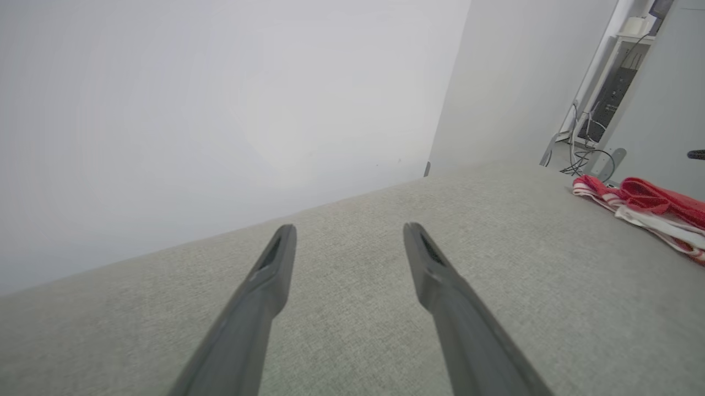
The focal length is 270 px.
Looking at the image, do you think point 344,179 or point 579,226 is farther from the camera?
point 344,179

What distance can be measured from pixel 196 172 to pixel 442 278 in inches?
14.89

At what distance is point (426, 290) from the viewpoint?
7.9 centimetres

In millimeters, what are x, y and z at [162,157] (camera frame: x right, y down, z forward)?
(-235, -41, 335)

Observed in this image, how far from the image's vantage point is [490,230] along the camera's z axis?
0.294 meters

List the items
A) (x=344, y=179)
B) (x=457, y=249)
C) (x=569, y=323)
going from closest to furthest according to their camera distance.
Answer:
(x=569, y=323), (x=457, y=249), (x=344, y=179)

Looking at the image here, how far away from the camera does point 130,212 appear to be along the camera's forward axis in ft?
1.123

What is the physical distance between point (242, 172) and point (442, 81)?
43.0 cm

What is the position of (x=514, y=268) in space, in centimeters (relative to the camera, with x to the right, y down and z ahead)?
(14.8, 7.2, 23.9)

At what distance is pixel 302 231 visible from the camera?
0.901 feet

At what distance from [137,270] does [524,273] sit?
1.085 ft

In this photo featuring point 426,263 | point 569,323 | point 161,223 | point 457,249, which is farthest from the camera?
point 161,223

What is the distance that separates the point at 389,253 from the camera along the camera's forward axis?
0.811 feet

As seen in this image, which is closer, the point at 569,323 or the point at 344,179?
the point at 569,323

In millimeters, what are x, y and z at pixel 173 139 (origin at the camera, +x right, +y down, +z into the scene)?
(-219, -62, 333)

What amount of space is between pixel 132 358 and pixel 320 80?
373mm

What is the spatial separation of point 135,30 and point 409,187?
14.07 inches

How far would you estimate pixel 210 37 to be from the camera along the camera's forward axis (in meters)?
0.299

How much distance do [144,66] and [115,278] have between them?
21.7 centimetres

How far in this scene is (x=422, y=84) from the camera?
0.527 meters

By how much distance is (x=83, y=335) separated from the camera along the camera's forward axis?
0.165 meters

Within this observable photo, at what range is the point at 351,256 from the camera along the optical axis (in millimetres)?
242

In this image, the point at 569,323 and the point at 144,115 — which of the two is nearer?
the point at 569,323
